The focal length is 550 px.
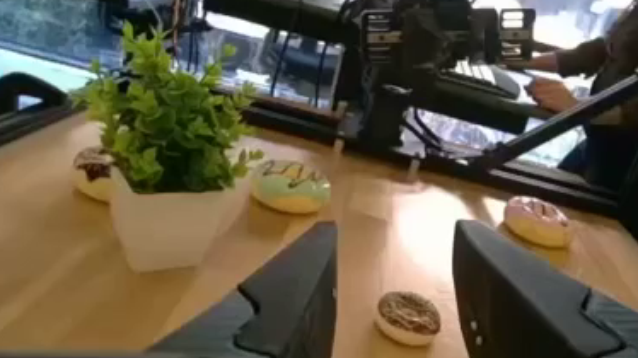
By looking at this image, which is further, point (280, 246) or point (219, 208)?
point (280, 246)

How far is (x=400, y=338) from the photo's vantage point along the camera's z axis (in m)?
0.403

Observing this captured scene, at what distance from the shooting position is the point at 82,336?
345mm

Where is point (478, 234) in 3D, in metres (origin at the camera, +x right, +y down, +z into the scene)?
(0.029, 0.010, 0.100)

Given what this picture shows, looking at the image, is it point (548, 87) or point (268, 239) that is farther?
point (548, 87)

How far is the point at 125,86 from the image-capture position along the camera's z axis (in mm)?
406

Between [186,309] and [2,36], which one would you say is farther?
[2,36]

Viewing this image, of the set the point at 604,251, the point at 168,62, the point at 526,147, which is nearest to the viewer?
the point at 168,62

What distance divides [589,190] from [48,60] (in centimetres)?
296.1

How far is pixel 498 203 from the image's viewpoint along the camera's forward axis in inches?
27.35

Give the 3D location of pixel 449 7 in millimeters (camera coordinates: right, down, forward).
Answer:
(140, -184, 576)

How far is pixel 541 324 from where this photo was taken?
0.076 metres

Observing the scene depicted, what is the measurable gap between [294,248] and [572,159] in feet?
3.144

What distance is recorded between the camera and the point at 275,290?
2.99 inches

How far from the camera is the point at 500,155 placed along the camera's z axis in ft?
2.498

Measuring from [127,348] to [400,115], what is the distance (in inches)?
20.03

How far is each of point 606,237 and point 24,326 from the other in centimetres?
62.9

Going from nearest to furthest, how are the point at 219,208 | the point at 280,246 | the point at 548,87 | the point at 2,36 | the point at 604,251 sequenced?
the point at 219,208, the point at 280,246, the point at 604,251, the point at 548,87, the point at 2,36

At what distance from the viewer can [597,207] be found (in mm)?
769

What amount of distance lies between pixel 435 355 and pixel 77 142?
1.424 ft

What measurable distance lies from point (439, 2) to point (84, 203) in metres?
0.407

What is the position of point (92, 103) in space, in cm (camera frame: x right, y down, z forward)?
(-16.2, -5.5, 40.4)

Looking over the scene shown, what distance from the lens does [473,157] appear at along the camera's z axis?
30.14 inches
